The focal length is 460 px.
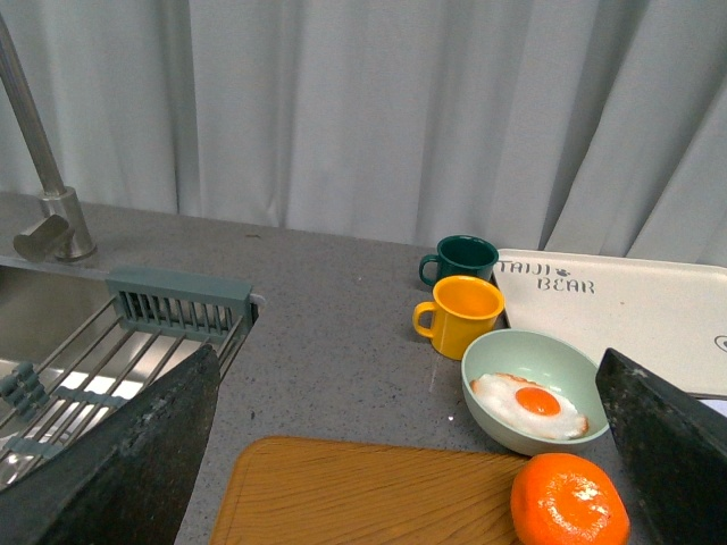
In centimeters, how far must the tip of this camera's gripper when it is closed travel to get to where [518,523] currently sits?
26.5

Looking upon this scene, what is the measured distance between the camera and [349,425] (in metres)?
0.414

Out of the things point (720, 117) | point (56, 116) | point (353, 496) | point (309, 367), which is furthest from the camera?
point (56, 116)

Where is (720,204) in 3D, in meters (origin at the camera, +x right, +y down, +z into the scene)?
(0.478, -0.099, 0.599)

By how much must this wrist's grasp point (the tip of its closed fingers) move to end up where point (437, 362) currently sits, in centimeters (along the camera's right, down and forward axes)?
(7.1, 7.2, 38.8)

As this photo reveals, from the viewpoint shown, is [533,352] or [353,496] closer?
[353,496]

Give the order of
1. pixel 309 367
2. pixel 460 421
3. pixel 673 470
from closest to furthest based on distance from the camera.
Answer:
pixel 673 470, pixel 460 421, pixel 309 367

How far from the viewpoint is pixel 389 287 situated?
605mm

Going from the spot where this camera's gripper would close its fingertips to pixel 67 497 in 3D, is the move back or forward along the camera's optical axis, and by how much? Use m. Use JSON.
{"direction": "back", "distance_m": 0.043}

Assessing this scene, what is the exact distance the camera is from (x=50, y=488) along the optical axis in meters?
0.060

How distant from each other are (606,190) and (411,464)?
0.462 meters

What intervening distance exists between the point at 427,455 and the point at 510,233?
39.8 cm

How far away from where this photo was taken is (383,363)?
48.4cm

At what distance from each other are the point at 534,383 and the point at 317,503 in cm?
23.9

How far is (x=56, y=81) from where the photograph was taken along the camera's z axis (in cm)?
65.3

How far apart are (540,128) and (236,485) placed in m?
0.530

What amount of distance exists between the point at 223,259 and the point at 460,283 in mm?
340

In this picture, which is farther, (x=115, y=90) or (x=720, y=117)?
(x=115, y=90)

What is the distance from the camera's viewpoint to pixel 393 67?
22.28 inches

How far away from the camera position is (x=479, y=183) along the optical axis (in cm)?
64.2

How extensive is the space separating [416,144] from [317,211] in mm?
186

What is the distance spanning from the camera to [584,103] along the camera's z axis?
0.572 meters

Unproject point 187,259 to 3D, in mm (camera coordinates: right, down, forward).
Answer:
(-248, -28, 642)

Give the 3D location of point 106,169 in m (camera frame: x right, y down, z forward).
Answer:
(-0.413, -0.176, 0.724)

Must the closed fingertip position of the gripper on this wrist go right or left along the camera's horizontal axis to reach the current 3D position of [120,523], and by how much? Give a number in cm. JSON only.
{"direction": "left", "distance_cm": 4.6}

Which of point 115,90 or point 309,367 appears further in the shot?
point 115,90

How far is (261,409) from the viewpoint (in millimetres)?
425
